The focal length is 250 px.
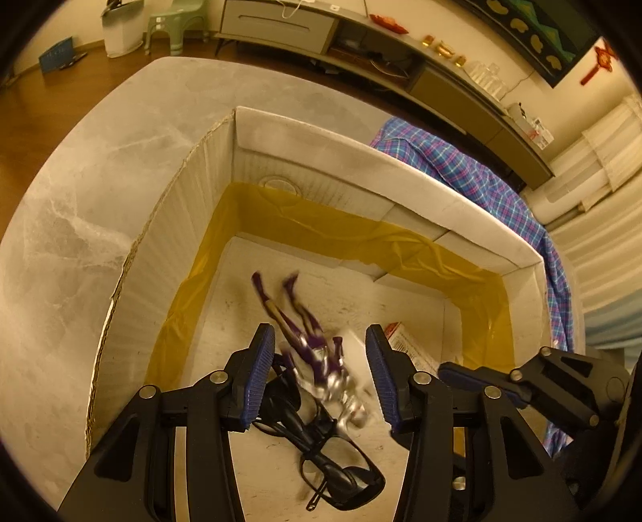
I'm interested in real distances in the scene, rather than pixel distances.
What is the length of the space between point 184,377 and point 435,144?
392 mm

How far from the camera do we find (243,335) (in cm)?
17.1

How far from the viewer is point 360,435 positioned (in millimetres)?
165

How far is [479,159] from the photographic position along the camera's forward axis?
1.273 metres

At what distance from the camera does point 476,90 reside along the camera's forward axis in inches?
33.38

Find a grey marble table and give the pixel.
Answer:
(80, 200)

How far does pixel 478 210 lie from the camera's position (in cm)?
11.0

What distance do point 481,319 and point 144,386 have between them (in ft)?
0.772

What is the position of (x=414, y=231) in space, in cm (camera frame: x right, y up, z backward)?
(5.8, 2.1, -14.1)

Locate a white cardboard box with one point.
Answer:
(361, 160)

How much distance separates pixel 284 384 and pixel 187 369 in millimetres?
69

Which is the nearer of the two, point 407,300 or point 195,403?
point 195,403

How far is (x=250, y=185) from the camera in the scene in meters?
0.131

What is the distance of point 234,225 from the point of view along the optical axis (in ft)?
0.549

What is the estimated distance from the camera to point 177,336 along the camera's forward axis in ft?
0.353

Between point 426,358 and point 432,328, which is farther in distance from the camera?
point 432,328

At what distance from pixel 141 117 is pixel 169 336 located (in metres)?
0.291

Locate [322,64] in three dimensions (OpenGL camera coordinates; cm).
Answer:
(3.0, 120.7, -111.8)

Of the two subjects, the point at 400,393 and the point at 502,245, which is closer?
the point at 400,393
